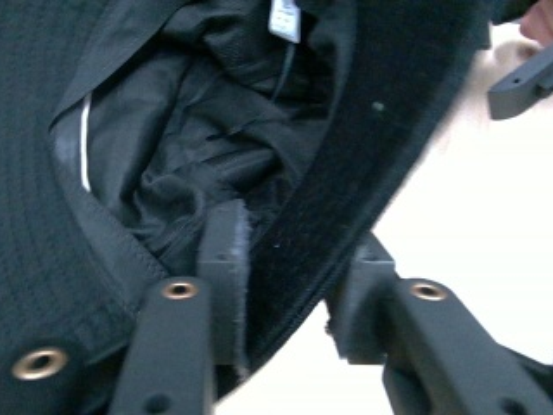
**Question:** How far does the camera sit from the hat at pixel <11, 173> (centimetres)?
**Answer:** Estimated at 20.6 cm.

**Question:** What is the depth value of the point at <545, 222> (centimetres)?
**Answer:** 22.8 cm, roughly.

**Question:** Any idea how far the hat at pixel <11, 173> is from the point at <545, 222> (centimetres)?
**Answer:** 31.3 cm or so.

